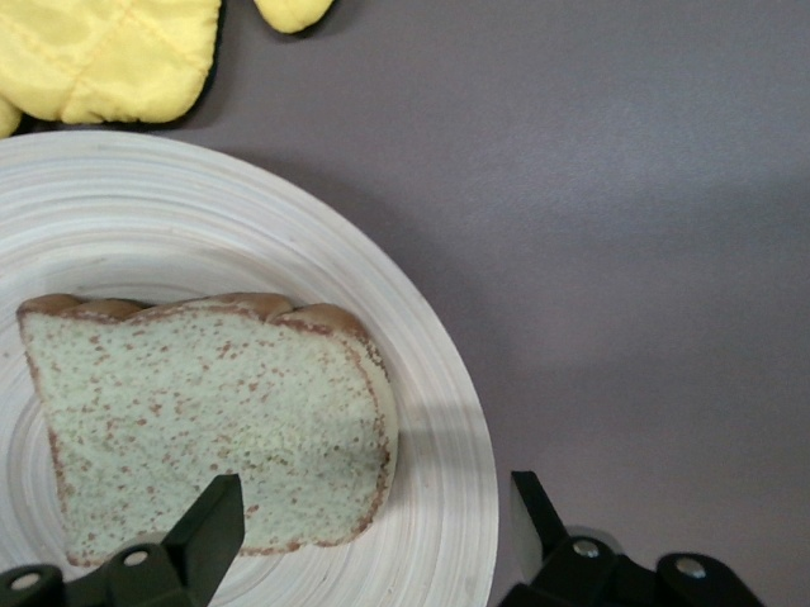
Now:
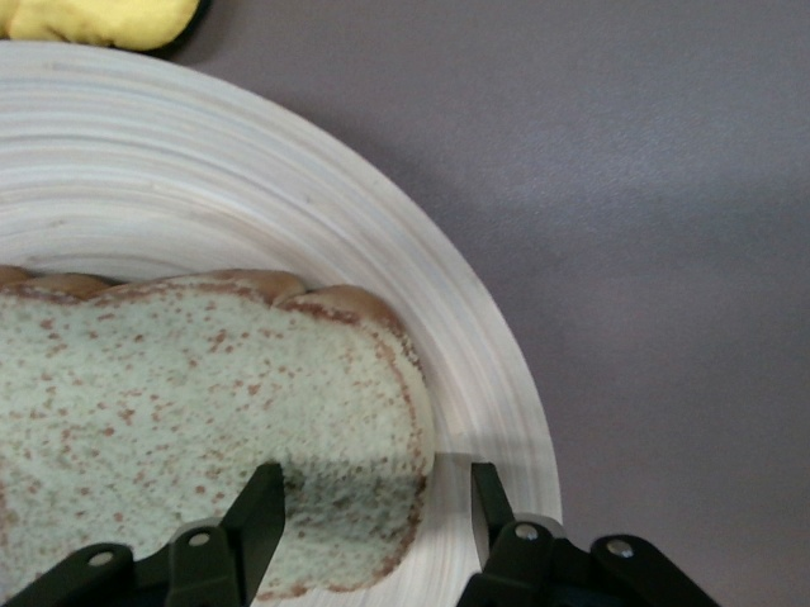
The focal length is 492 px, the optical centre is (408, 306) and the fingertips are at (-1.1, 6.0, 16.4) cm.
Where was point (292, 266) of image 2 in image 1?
[281, 289]
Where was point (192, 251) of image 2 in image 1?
[203, 279]
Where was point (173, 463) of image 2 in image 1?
[192, 446]
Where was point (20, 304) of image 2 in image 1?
[75, 324]
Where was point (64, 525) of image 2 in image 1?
[109, 496]
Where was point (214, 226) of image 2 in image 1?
[220, 259]
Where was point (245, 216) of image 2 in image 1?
[243, 251]
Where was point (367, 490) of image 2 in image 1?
[343, 464]
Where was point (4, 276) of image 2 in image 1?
[60, 303]
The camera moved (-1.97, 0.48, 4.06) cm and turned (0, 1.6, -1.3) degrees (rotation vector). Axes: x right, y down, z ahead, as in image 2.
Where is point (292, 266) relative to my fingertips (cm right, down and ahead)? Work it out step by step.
In image 1: (281, 289)
Lens distortion: small
With the camera's turn undone = (281, 289) rotated by (0, -1.6, 1.3) degrees = (267, 286)
Parallax in x = 267 - 292 = -25 px
Pixels from centre = 267 - 408 = -141 px
Depth = (focal length * move right - pixels from centre * move ahead) / parallax = (492 * (-1.97) - (-141) * 4.06) / (-25) = (-969.24 - (-572.46)) / (-25) = -396.78 / (-25) = 15.9 cm
Right of the camera = (x - centre x) * depth / focal length = (292 - 408) * 15.9 / 492 = -3.7 cm
Down from the camera = (y - centre y) * depth / focal length = (266 - 306) * 15.9 / 492 = -1.3 cm
From the fingertips = (right, down, depth) - fingertips = (-3.7, -1.3, 15.9) - (-1.1, 6.0, 16.4) = (-2.6, -7.3, -0.5) cm
Between the fingers? no
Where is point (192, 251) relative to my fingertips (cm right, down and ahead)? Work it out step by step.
In image 1: (203, 279)
Lens distortion: small
With the camera's turn undone = (203, 279) rotated by (0, -1.6, 1.3) degrees = (187, 274)
Parallax in y = 274 - 251 = 23 px
Pixels from centre = 274 - 306 = -32 px
Depth = (focal length * move down - pixels from centre * move ahead) / parallax = (492 * 0.48 - (-32) * 4.06) / 23 = (236.16 - (-129.92)) / 23 = 366.08 / 23 = 15.9 cm
Right of the camera = (x - centre x) * depth / focal length = (192 - 408) * 15.9 / 492 = -7.0 cm
Down from the camera = (y - centre y) * depth / focal length = (251 - 306) * 15.9 / 492 = -1.8 cm
From the fingertips = (right, down, depth) - fingertips = (-7.0, -1.8, 15.9) - (-1.1, 6.0, 16.4) = (-5.9, -7.8, -0.5) cm
Between the fingers? no
